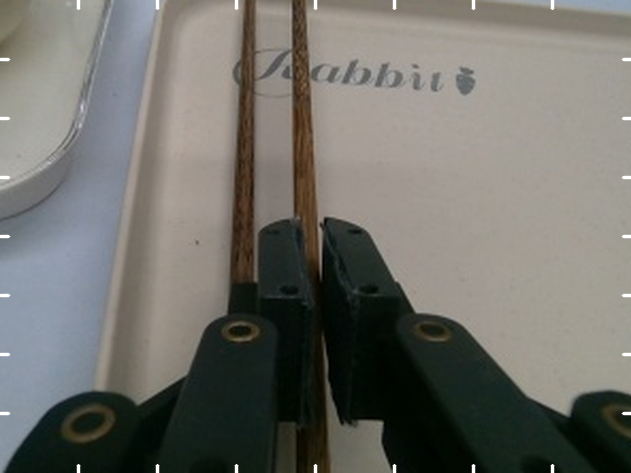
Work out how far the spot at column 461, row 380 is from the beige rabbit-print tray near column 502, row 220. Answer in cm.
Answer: 10.4
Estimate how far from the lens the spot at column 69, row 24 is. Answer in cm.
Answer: 17.0
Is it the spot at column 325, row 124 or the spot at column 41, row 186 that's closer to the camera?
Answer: spot at column 41, row 186
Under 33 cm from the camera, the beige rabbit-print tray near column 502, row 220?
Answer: Yes.
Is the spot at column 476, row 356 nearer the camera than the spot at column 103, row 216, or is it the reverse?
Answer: spot at column 476, row 356
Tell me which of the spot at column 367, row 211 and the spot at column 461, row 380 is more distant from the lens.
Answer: spot at column 367, row 211
